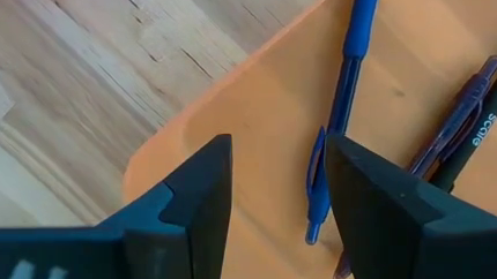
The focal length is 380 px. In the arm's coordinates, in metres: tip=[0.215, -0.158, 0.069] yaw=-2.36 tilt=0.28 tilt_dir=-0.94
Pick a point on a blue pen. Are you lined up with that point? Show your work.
Blue pen: at (340, 107)
Spot straight below the gripper: (261, 108)
Error right in the picture ≈ 0.039 m
Error up in the picture ≈ 0.001 m
Picture right, in the arm's axes = (cos(yaw), sin(yaw)) = (cos(-2.36), sin(-2.36)) = (-0.710, -0.704)
Picture up, in the arm's axes = (-sin(yaw), cos(yaw)) = (0.704, -0.710)
Move = error right × picture right + error up × picture up = 0.039 × (-0.710, -0.704) + 0.001 × (0.704, -0.710) = (-0.027, -0.028) m
New position = tip + move = (0.215, -0.158) + (-0.027, -0.028) = (0.188, -0.186) m
Length of the move = √((-0.027)² + (-0.028)²) = 0.039 m
Lined up (within 0.02 m)? 0.039 ≥ 0.02, so no
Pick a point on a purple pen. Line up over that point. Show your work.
Purple pen: at (460, 118)
Spot straight below the gripper: (261, 108)
Error right in the picture ≈ 0.103 m
Error up in the picture ≈ -0.005 m
Picture right, in the arm's axes = (cos(yaw), sin(yaw)) = (cos(-2.36), sin(-2.36)) = (-0.710, -0.704)
Picture up, in the arm's axes = (-sin(yaw), cos(yaw)) = (0.704, -0.710)
Move = error right × picture right + error up × picture up = 0.103 × (-0.710, -0.704) + (-0.005) × (0.704, -0.710) = (-0.077, -0.069) m
New position = tip + move = (0.215, -0.158) + (-0.077, -0.069) = (0.138, -0.227) m
Length of the move = √((-0.077)² + (-0.069)²) = 0.103 m
Already lined up (within 0.02 m)? 0.103 ≥ 0.02, so no
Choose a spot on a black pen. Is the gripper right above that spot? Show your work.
Black pen: at (496, 100)
Spot straight below the gripper: (261, 108)
Error right in the picture ≈ 0.122 m
Error up in the picture ≈ 0.004 m
Picture right, in the arm's axes = (cos(yaw), sin(yaw)) = (cos(-2.36), sin(-2.36)) = (-0.710, -0.704)
Picture up, in the arm's axes = (-sin(yaw), cos(yaw)) = (0.704, -0.710)
Move = error right × picture right + error up × picture up = 0.122 × (-0.710, -0.704) + 0.004 × (0.704, -0.710) = (-0.084, -0.089) m
New position = tip + move = (0.215, -0.158) + (-0.084, -0.089) = (0.131, -0.247) m
Length of the move = √((-0.084)² + (-0.089)²) = 0.122 m
Lined up (within 0.02 m)? 0.122 ≥ 0.02, so no
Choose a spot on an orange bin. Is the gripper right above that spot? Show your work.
Orange bin: at (425, 14)
Spot straight below the gripper: (261, 108)
Error right in the picture ≈ 0.085 m
Error up in the picture ≈ 0.048 m
Picture right, in the arm's axes = (cos(yaw), sin(yaw)) = (cos(-2.36), sin(-2.36)) = (-0.710, -0.704)
Picture up, in the arm's axes = (-sin(yaw), cos(yaw)) = (0.704, -0.710)
Move = error right × picture right + error up × picture up = 0.085 × (-0.710, -0.704) + 0.048 × (0.704, -0.710) = (-0.027, -0.094) m
New position = tip + move = (0.215, -0.158) + (-0.027, -0.094) = (0.188, -0.252) m
Length of the move = √((-0.027)² + (-0.094)²) = 0.098 m
Lined up (within 0.02 m)? 0.098 ≥ 0.02, so no
